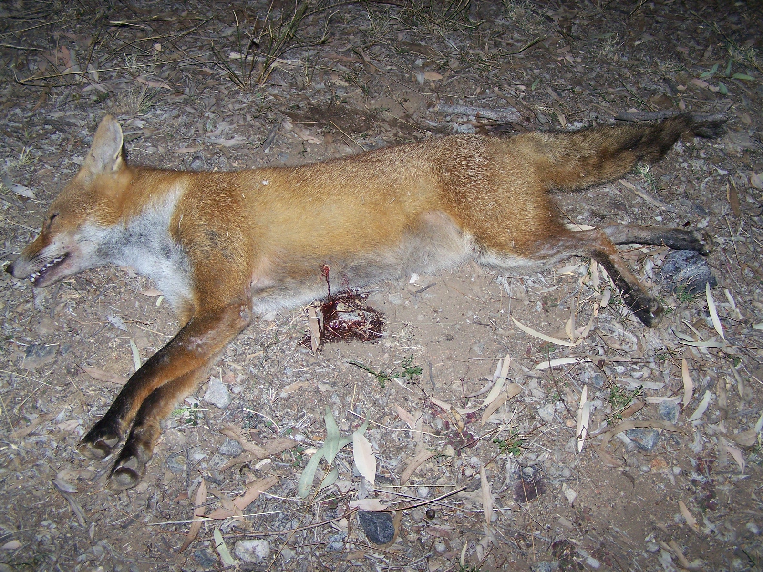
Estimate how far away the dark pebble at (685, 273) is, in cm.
112.2
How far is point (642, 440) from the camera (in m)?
0.979
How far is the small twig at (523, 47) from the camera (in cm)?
154.1
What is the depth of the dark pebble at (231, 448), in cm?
94.9
